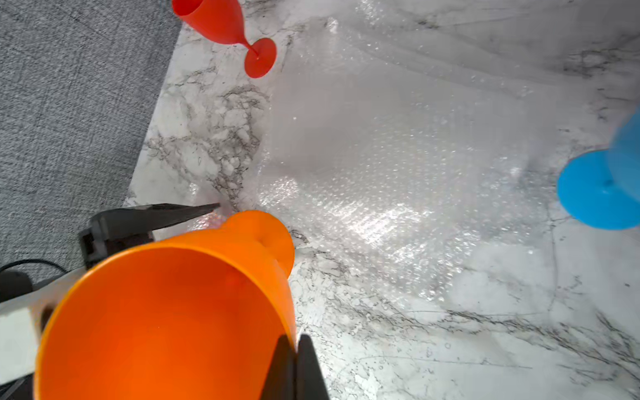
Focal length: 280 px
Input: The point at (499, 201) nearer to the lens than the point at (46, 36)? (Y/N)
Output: Y
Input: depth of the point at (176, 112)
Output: Approx. 60.9 cm
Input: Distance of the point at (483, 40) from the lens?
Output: Approx. 37.8 cm
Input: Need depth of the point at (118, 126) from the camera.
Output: Approx. 63.5 cm
